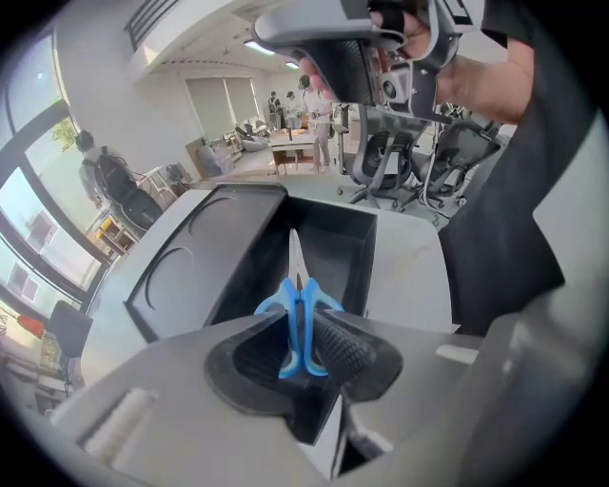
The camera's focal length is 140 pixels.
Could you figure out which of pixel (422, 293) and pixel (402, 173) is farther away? Pixel (402, 173)
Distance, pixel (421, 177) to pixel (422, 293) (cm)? Approx. 126 cm
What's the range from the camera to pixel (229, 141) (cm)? Approx. 350 cm
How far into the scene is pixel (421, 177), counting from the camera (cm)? Approx. 92 cm
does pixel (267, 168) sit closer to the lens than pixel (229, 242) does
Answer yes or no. No
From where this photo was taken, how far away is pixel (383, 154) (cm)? Approx. 80 cm
